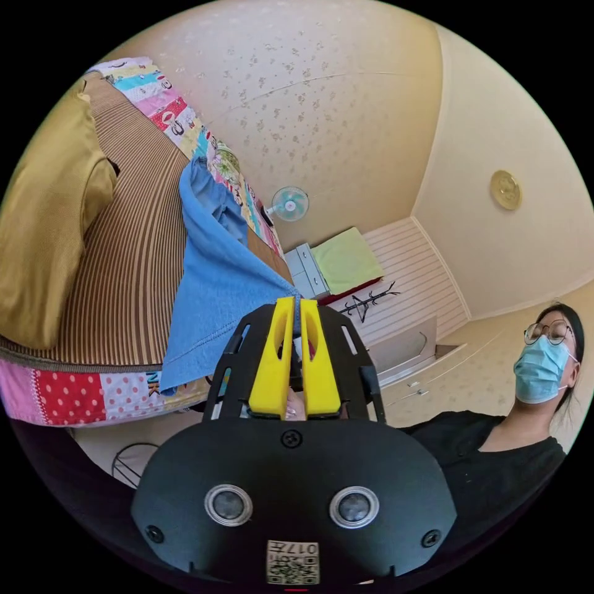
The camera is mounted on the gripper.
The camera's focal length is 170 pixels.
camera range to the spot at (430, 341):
107.2 in
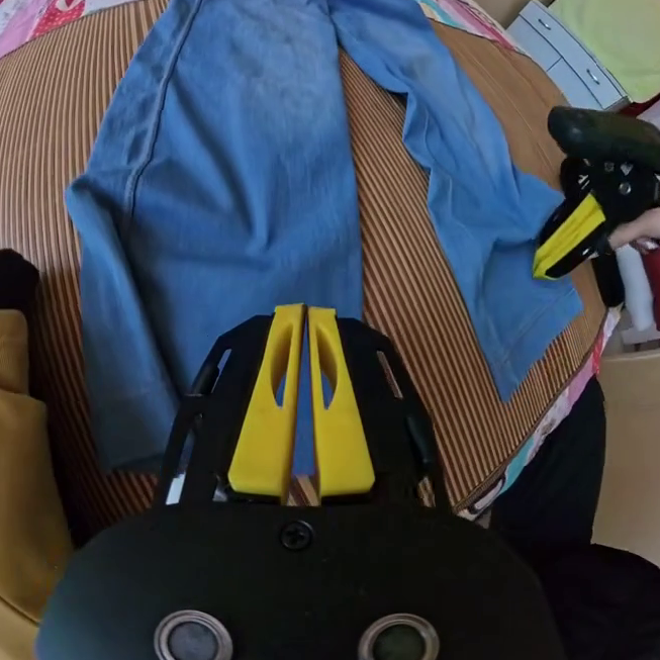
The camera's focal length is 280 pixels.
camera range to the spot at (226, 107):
10.8 in
